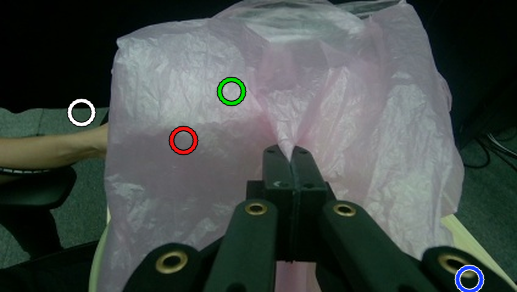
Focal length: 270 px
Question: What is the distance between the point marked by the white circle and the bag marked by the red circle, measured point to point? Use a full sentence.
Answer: As the crow flies, the point marked by the white circle to the bag marked by the red circle is 1.720 metres.

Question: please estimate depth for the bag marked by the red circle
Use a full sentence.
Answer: From the viewpoint of this photo, the bag marked by the red circle is 0.147 metres away.

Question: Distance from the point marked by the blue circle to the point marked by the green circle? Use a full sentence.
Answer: The straight-line distance between the point marked by the green circle and the point marked by the blue circle is 0.126 metres.

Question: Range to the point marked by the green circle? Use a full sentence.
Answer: Judging by eye, the point marked by the green circle is 0.150 metres from the camera.

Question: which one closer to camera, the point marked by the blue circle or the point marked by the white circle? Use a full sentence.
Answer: Comparing the point marked by the blue circle with the point marked by the white circle, the nearer to the camera is the point marked by the blue circle.

